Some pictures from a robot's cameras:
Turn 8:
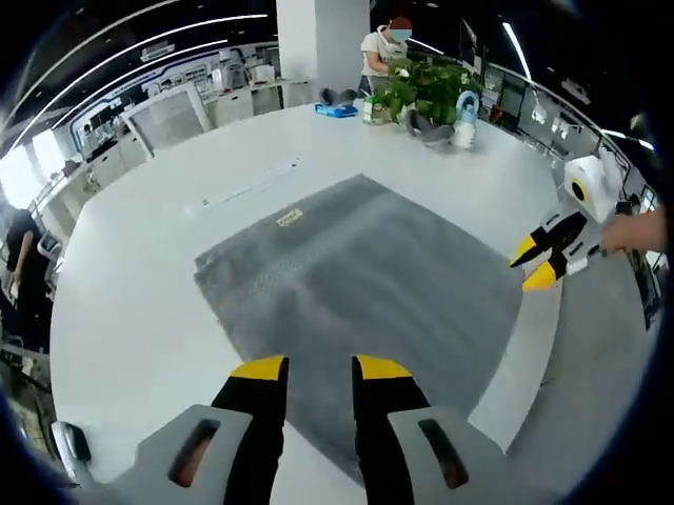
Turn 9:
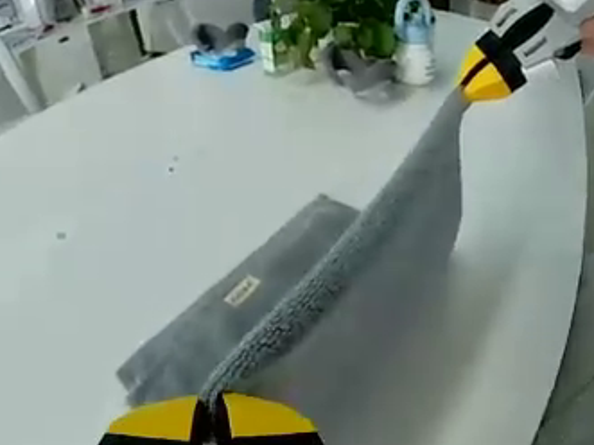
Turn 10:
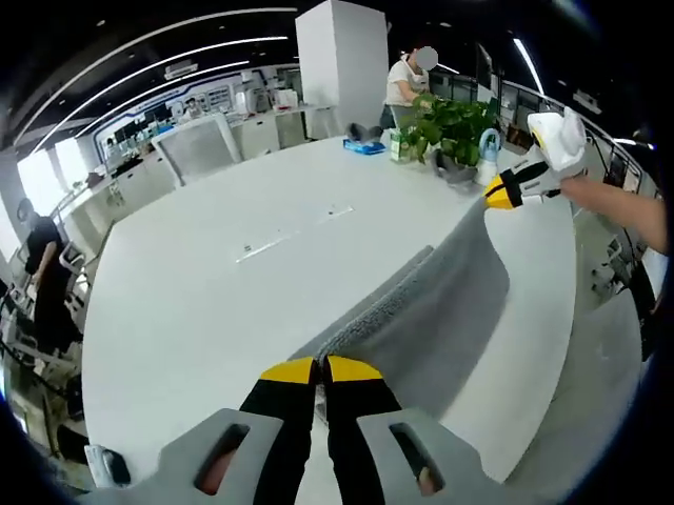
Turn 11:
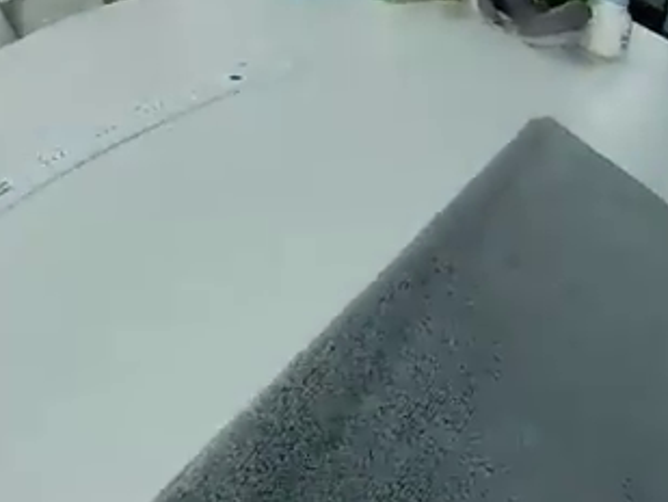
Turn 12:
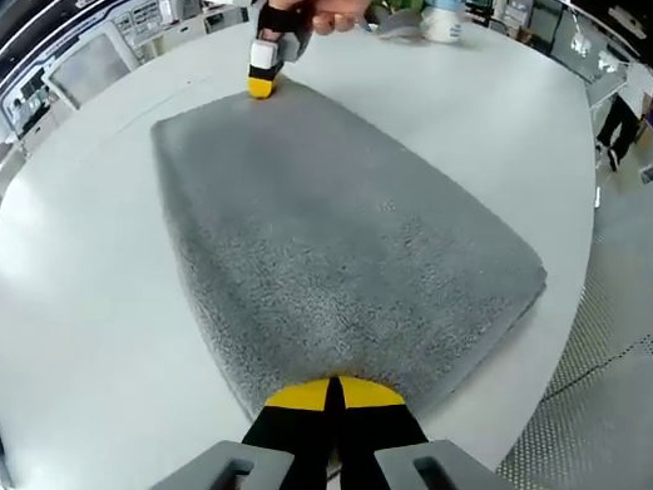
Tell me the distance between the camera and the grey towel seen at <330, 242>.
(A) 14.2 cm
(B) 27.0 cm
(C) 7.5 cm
A
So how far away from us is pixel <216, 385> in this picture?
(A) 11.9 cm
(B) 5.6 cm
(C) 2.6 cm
A
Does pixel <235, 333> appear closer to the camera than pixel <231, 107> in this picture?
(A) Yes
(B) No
A
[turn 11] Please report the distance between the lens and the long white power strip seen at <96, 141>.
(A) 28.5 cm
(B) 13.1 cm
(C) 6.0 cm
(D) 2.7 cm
A
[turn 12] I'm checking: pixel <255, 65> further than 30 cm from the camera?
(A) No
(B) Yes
A
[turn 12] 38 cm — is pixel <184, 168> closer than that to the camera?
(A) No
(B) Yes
B
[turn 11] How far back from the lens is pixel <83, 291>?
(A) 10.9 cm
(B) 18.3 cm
B
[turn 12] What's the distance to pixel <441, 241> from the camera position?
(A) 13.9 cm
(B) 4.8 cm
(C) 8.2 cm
A
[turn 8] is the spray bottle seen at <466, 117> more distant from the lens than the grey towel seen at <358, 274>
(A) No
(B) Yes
B
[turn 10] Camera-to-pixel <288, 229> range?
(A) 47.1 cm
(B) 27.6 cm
A
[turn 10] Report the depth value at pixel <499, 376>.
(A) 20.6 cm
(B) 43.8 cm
A
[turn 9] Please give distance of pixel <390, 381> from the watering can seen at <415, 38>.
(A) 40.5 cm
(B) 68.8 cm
B
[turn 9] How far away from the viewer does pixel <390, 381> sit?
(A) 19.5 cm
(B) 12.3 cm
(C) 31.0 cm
C
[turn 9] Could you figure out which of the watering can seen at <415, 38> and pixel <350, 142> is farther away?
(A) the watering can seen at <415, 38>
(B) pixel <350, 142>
A
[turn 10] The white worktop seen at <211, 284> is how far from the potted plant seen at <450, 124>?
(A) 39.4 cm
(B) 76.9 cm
B
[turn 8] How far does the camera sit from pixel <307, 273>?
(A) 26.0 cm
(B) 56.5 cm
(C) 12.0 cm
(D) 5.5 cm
A
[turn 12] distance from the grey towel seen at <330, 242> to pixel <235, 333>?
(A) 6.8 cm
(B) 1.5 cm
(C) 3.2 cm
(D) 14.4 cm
A
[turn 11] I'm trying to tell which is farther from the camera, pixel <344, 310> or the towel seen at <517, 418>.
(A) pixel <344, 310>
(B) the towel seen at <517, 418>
A
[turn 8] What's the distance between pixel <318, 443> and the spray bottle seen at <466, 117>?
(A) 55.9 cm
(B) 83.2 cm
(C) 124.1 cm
B
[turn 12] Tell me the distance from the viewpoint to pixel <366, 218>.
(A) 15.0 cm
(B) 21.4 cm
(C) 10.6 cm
A
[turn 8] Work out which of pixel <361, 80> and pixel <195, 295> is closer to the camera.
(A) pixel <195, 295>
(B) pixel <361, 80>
A
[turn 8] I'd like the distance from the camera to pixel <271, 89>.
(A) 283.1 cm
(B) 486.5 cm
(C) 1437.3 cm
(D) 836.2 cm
A
